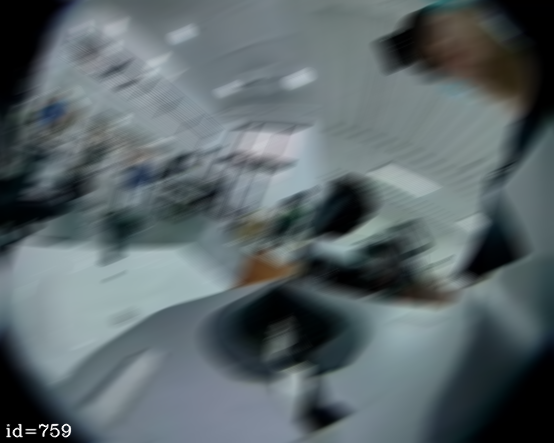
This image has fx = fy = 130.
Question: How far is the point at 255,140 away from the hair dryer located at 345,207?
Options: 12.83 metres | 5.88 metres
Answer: 5.88 metres

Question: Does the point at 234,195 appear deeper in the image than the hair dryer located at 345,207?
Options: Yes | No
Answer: Yes

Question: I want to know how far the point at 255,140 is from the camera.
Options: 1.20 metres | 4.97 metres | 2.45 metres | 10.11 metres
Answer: 4.97 metres

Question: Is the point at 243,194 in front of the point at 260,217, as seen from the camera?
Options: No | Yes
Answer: No

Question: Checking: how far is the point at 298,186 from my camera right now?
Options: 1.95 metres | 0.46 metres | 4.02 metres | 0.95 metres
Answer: 4.02 metres

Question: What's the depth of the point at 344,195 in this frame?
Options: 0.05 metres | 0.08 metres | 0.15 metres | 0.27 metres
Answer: 0.15 metres

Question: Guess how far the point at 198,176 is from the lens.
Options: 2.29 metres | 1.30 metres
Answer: 2.29 metres

